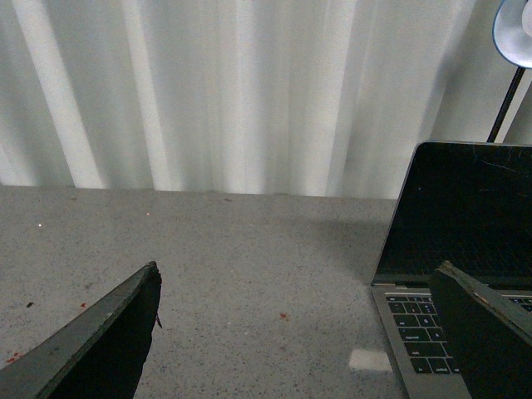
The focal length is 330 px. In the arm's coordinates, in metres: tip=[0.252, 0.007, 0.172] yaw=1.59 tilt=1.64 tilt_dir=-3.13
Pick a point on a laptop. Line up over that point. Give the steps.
Laptop: pixel (453, 250)
Spot straight below the gripper: below the image
Error right in the image: about 0.221 m
Error up in the image: about 0.245 m
Image right, in the arm's axes = (cos(yaw), sin(yaw)) = (cos(1.59), sin(1.59)) = (-0.019, 1.000)
Image up, in the arm's axes = (-sin(yaw), cos(yaw)) = (-1.000, -0.019)
Move = error right * image right + error up * image up = 0.221 * (-0.019, 1.000) + 0.245 * (-1.000, -0.019) = (-0.249, 0.216) m
New position = tip + move = (0.252, 0.007) + (-0.249, 0.216) = (0.003, 0.223) m
Distance to move = sqrt((-0.249)^2 + 0.216^2) = 0.330 m
Lined up already (within 0.02 m)? 0.330 >= 0.02, so no
